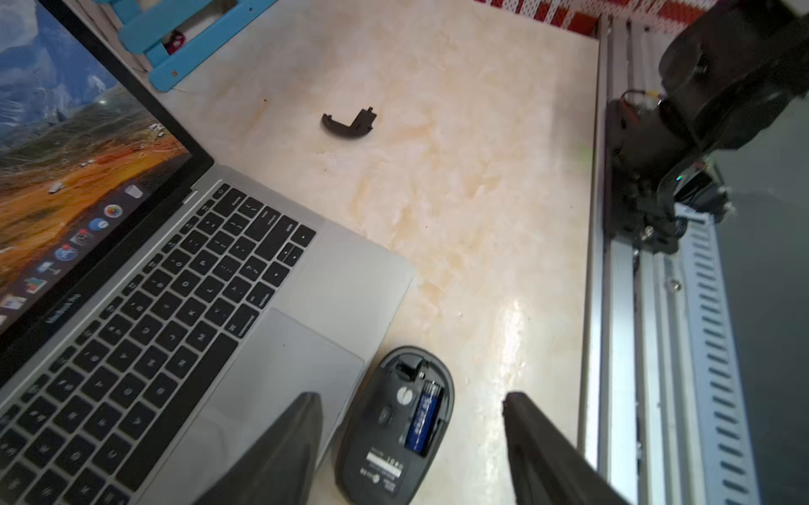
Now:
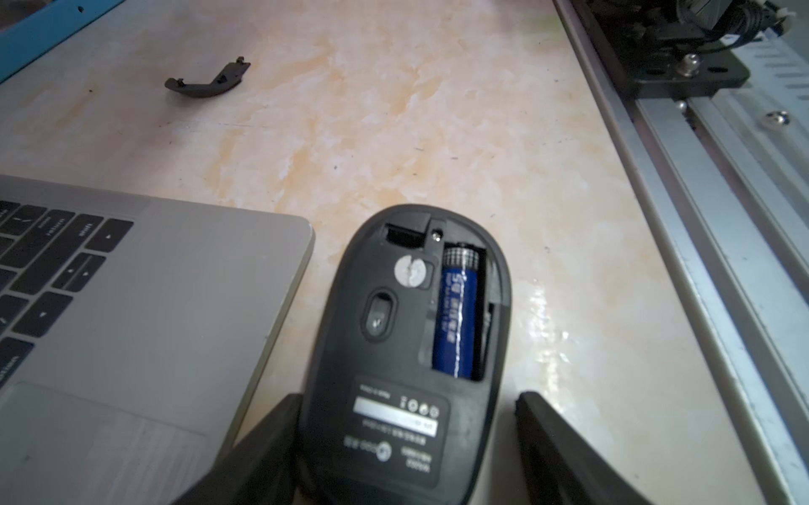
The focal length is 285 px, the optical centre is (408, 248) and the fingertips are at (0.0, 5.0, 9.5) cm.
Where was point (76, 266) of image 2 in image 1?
[287, 250]
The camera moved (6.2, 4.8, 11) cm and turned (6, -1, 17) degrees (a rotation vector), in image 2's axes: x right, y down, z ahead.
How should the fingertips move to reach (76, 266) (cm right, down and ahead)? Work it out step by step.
In image 1: (287, 250)
Lens distortion: small
Without the rotation = (287, 250) rotated by (-6, 1, -17) degrees = (302, 314)
Parallax in x = 302 - 76 = 226 px
Pixels from centre = 302 - 408 = -106 px
Depth = (focal length * move right - pixels from centre * move ahead) / parallax = (285 * 6.2 - (-106) * 11) / 226 = (1767 - (-1166)) / 226 = 2933 / 226 = 13.0 cm
Right of the camera = (x - centre x) * depth / focal length = (76 - 408) * 13.0 / 285 = -15.1 cm
Down from the camera = (y - centre y) * depth / focal length = (266 - 248) * 13.0 / 285 = 0.8 cm
Offset = (right, down, depth) - fingertips = (-15.1, 0.8, 13.0) - (0.0, 5.0, 9.5) = (-15.1, -4.2, 3.5) cm
Between the fingers? no
